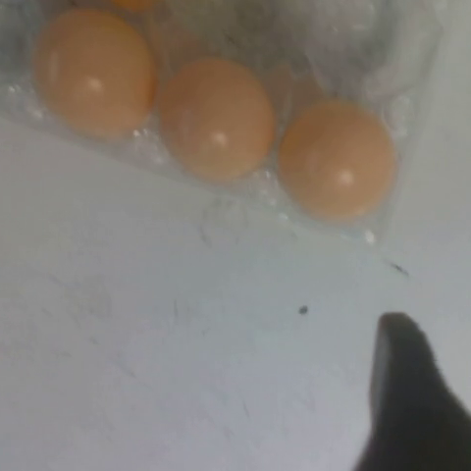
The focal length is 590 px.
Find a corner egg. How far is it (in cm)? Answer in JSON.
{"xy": [338, 158], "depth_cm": 20.9}
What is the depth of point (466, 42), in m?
0.256
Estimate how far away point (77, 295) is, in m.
0.276
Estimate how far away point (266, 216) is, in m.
0.269
